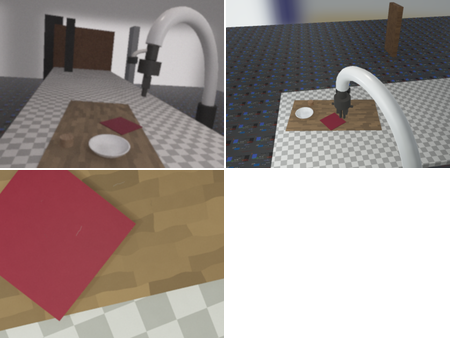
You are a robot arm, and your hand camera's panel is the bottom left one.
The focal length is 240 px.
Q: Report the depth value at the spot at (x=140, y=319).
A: Approximately 21.0 cm
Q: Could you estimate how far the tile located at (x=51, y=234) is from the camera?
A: Approximately 20.5 cm
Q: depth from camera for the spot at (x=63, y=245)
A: Approximately 20.5 cm
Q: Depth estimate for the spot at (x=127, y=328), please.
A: Approximately 21.1 cm
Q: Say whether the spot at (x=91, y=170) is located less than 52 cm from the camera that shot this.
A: Yes
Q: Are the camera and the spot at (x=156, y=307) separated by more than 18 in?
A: No
